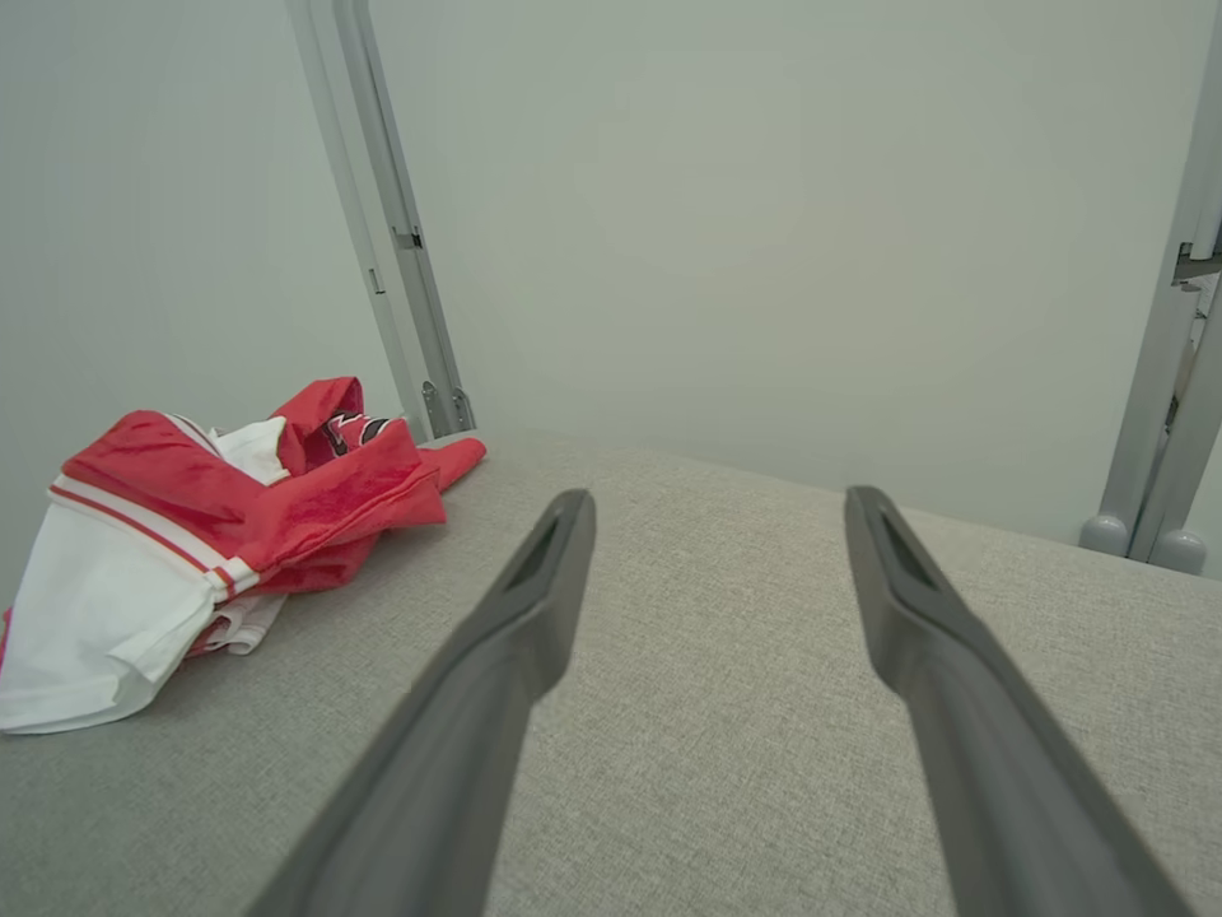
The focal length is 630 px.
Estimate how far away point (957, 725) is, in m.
0.069
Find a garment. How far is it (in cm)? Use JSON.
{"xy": [201, 520], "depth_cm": 35.5}
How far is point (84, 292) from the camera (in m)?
0.615
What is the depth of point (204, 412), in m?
0.729
